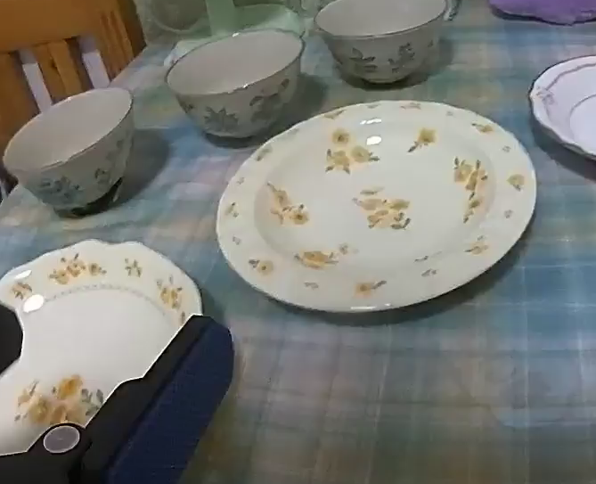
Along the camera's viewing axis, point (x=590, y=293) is 10.9 inches out.
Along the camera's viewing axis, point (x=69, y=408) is 11.8 inches out.
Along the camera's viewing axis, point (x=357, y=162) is 15.8 inches out.
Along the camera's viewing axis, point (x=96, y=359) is 12.7 inches out.
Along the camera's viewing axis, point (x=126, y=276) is 13.6 inches out.
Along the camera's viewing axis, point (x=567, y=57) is 18.8 inches out.
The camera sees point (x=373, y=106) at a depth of 16.2 inches.
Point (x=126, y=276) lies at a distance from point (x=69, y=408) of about 3.7 inches.
